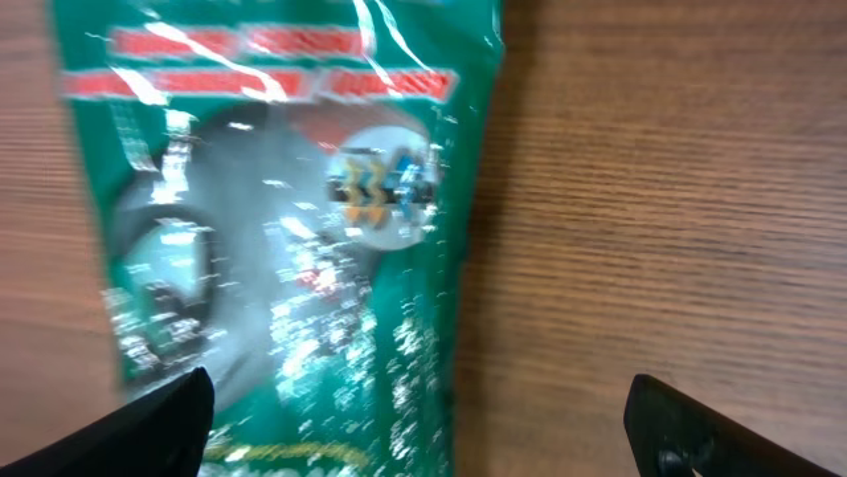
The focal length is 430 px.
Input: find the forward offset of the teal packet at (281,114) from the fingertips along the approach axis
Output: Around 4.2 centimetres.
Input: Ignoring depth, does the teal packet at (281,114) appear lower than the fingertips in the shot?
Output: No.
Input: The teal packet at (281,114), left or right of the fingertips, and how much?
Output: 3.6 centimetres to the left.
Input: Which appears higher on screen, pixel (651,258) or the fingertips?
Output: Pixel (651,258).
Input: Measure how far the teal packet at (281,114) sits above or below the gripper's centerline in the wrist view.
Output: 5.4 centimetres up.
